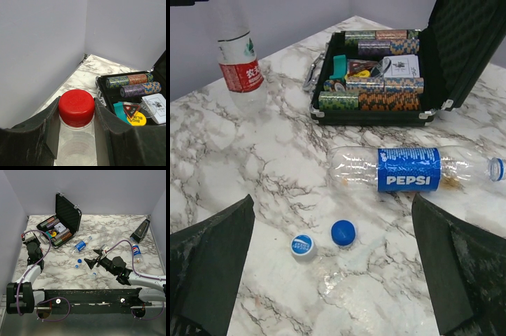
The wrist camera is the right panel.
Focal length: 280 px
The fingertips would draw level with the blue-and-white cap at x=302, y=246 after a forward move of 6 cm.
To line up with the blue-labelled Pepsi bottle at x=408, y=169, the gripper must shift right.
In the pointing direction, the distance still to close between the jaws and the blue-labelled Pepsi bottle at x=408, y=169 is 14 cm.
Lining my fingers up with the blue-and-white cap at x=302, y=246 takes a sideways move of 4 cm to the left.
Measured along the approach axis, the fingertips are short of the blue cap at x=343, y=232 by 8 cm.
